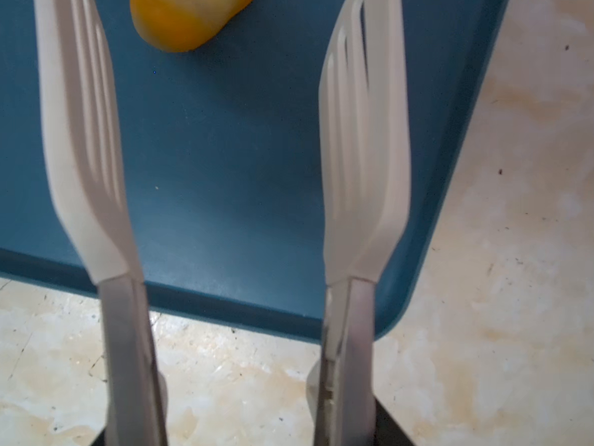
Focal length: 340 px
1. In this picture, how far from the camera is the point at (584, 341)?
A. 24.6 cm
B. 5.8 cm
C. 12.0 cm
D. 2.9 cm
A.
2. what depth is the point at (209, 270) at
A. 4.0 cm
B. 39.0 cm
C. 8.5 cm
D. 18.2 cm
D.
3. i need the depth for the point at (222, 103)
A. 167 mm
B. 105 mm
A.
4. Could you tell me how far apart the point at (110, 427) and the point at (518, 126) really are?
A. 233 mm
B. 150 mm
A.
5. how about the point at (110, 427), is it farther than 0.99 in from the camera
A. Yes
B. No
A.
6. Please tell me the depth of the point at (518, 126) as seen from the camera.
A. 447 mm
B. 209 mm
B.
